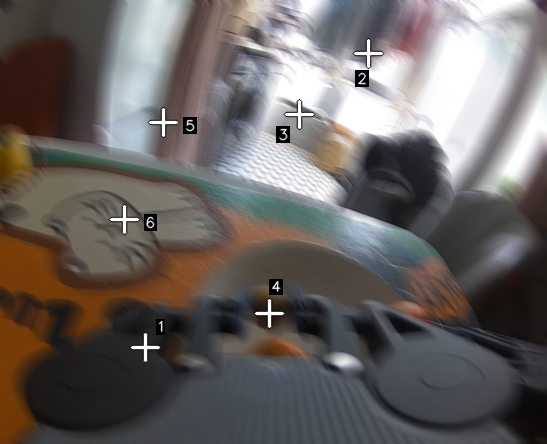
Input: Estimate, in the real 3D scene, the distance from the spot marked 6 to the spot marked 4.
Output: Around 18.8 centimeters, point to point.
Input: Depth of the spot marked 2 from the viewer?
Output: About 140.6 centimeters from the camera.
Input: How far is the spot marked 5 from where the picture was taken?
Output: 92.0 centimeters or so.
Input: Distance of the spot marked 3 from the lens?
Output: The depth is 241.1 centimeters.
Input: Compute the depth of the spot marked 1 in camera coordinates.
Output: The camera is 6.2 centimeters from the spot marked 1.
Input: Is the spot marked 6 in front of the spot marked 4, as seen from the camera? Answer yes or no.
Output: No.
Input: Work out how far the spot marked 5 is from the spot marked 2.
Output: Straight line: 148.9 centimeters.
